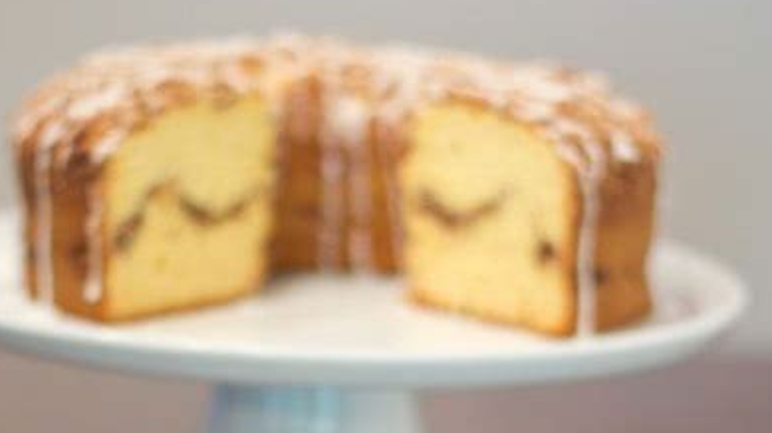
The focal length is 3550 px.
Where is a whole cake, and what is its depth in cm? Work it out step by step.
Pixel: (334, 181)
Edge pixels: (18, 169), (649, 193)
Size in pixels = sqrt((649 - 18)**2 + (193 - 169)**2) = 631 px
Physical size ~ 22.9 cm
Distance = focal length * physical size / size in pixels = 3550 * 22.9 / 631 = 128.8 cm
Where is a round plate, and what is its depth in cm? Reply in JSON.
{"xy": [300, 324], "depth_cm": 125.3}
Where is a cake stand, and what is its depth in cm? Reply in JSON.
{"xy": [300, 426], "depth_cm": 128.6}
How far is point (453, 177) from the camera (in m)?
1.302
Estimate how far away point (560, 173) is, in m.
1.251
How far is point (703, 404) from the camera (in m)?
1.570
